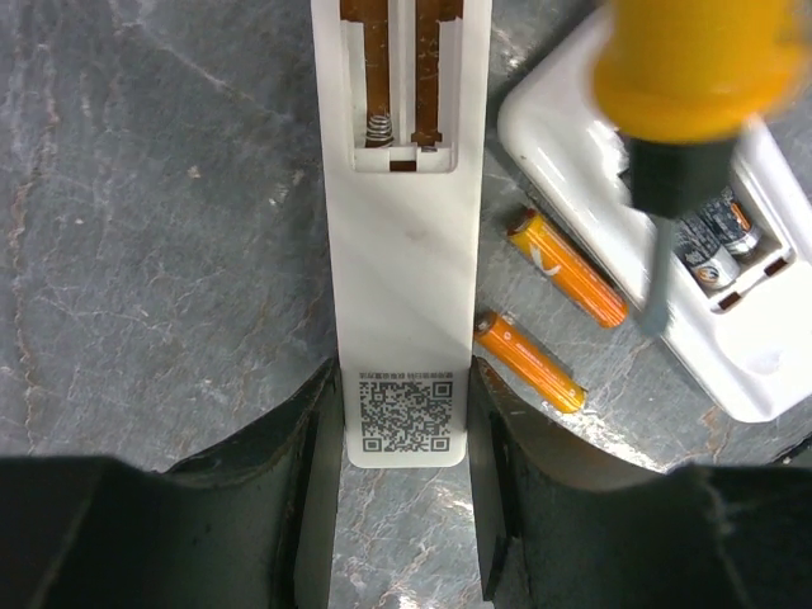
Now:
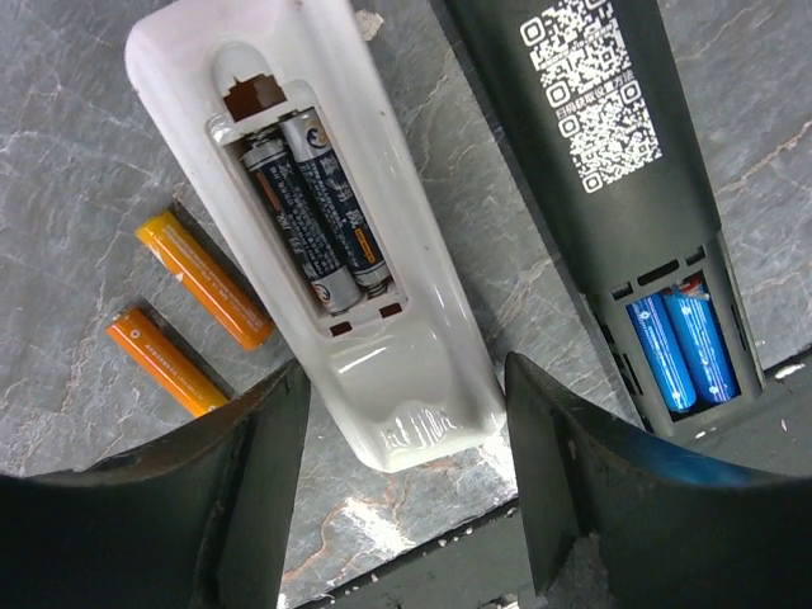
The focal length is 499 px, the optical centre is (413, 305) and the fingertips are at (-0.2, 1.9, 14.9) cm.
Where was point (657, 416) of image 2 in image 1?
out of view
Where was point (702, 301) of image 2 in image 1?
out of view
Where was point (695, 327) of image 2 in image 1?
out of view
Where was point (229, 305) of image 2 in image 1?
[598, 285]
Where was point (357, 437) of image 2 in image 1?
[738, 394]
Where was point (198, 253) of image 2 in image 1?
[567, 243]
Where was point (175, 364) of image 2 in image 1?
[539, 356]
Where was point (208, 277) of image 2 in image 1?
[580, 263]
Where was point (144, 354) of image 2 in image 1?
[518, 352]
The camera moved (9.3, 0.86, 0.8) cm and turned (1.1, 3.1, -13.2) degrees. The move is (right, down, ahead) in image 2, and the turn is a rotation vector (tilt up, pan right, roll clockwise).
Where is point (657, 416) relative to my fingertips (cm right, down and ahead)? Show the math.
Match in image 1: out of view, so can't triangulate
Depth ≈ 15.0 cm
Right of the camera = (x - centre x) · depth / focal length = (657 - 413) · 15.0 / 499 = 7.3 cm
Down from the camera = (y - centre y) · depth / focal length = (416 - 305) · 15.0 / 499 = 3.3 cm
From the fingertips = (right, down, depth) - fingertips = (7.3, 3.3, 15.0) - (-0.2, 1.9, 14.9) = (7.5, 1.4, 0.1) cm
Is that point where the fingertips would close? no
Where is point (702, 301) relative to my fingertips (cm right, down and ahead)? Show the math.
Match in image 1: out of view, so can't triangulate
Depth ≈ 13.3 cm
Right of the camera = (x - centre x) · depth / focal length = (702 - 413) · 13.3 / 499 = 7.7 cm
Down from the camera = (y - centre y) · depth / focal length = (301 - 305) · 13.3 / 499 = -0.1 cm
From the fingertips = (right, down, depth) - fingertips = (7.7, -0.1, 13.3) - (-0.2, 1.9, 14.9) = (7.9, -2.0, -1.6) cm
Is that point where the fingertips would close? no
